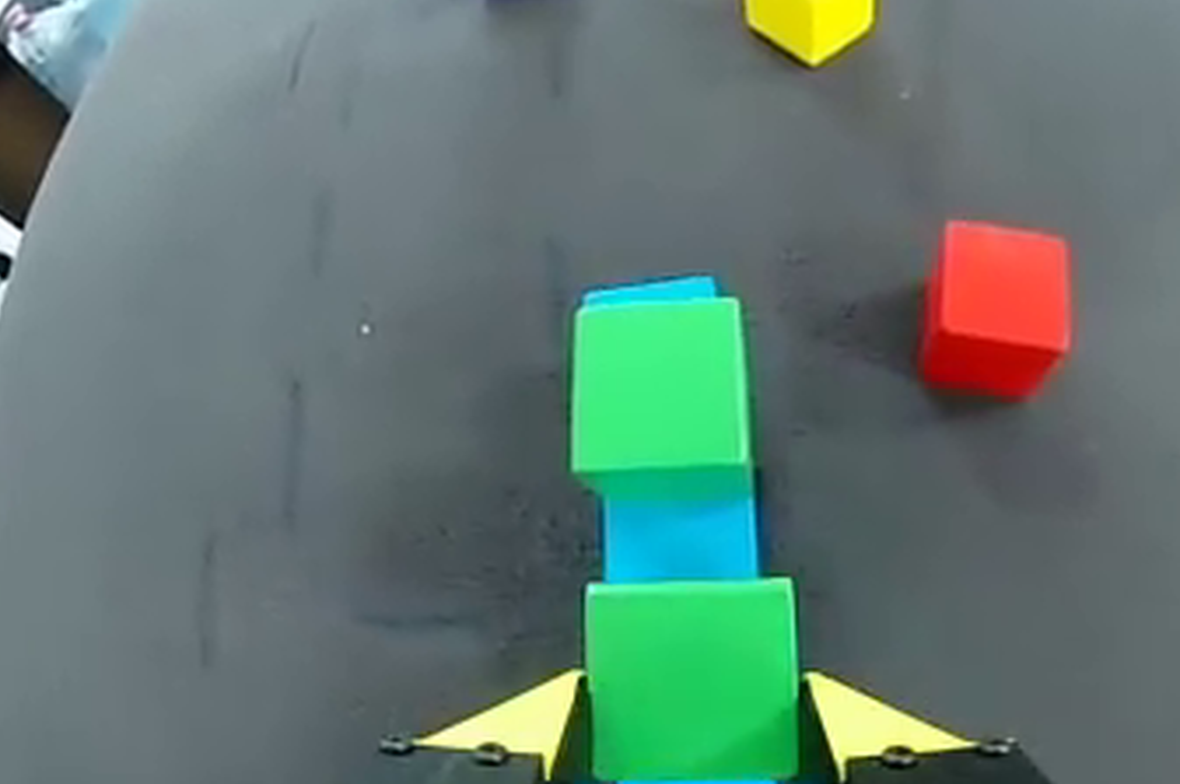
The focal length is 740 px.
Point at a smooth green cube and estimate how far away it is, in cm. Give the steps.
Position in the image: (691, 670)
Edges: (582, 680), (800, 680)
Size in pixels = 800 - 582 = 218 px
True size ≈ 3.2 cm
Distance from the camera = focal length × true size / size in pixels = 740 × 3.2 / 218 = 10.9 cm
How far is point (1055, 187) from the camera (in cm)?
19.6
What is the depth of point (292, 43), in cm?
26.1
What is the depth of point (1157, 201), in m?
0.191
